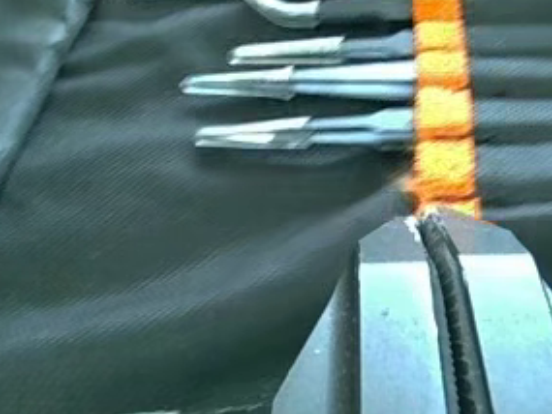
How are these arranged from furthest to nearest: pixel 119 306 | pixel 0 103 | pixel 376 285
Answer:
pixel 0 103, pixel 119 306, pixel 376 285

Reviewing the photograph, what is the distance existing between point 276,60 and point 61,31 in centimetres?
5.6

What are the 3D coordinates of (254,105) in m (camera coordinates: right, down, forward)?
(-0.005, -0.023, 0.169)

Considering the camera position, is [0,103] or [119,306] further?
[0,103]

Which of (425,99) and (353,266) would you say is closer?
(353,266)

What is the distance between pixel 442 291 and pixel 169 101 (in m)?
0.110

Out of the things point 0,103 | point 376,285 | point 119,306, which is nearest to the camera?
point 376,285

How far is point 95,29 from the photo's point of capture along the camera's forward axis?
19.8 centimetres

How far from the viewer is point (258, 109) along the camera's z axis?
16.9 cm

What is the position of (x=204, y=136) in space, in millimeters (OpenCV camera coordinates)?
(-15, -15, 161)

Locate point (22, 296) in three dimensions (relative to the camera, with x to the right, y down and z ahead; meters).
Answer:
(-0.046, 0.016, 0.143)

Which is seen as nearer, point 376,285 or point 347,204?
point 376,285

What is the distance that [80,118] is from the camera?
175mm

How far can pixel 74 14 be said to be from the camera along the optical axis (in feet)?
0.645

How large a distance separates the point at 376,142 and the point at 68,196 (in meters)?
0.064

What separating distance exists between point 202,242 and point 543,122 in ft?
0.227

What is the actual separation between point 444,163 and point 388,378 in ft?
0.256

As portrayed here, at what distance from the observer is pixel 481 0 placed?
177mm

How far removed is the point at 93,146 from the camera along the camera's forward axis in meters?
0.169

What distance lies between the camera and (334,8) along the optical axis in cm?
18.2

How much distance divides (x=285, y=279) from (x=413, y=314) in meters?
0.060

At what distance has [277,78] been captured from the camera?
0.168 m

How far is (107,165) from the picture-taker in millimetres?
164
